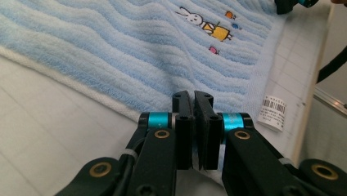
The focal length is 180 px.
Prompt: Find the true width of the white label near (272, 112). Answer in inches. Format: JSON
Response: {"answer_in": 0.7}

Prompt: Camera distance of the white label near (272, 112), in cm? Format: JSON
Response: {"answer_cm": 13.7}

